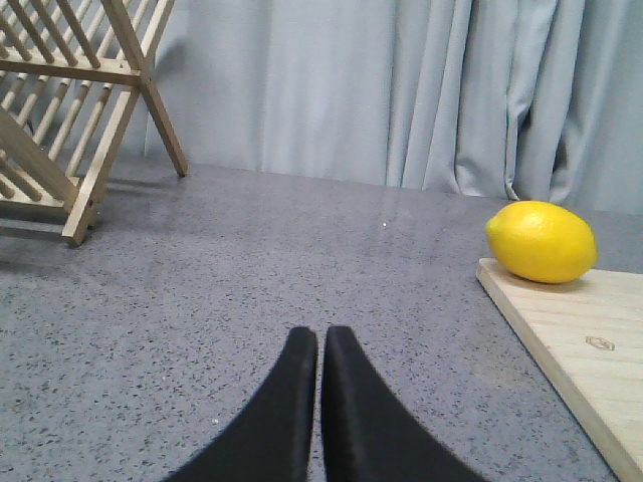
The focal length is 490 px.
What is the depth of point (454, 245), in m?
0.53
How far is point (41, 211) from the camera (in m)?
0.42
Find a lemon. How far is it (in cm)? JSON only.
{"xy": [539, 240], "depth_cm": 37.5}
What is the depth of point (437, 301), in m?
0.40
